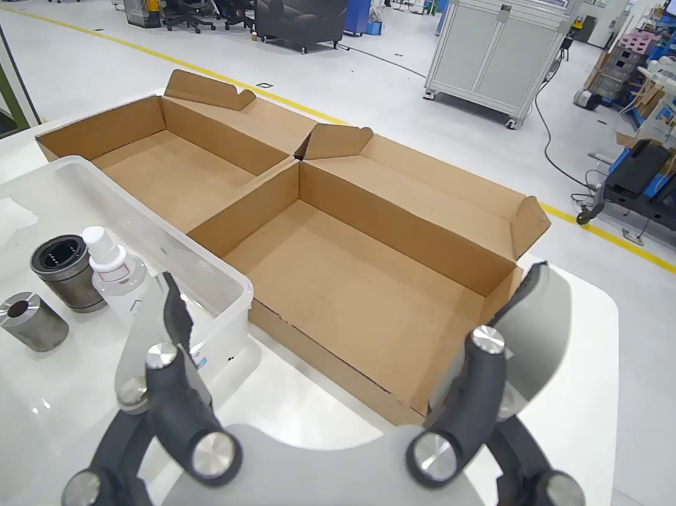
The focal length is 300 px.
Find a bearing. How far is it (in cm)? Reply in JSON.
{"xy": [66, 270], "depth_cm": 27.1}
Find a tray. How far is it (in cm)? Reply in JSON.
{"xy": [156, 230], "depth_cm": 29.7}
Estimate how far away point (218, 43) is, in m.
3.428
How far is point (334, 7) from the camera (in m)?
3.492
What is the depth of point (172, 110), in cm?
53.7
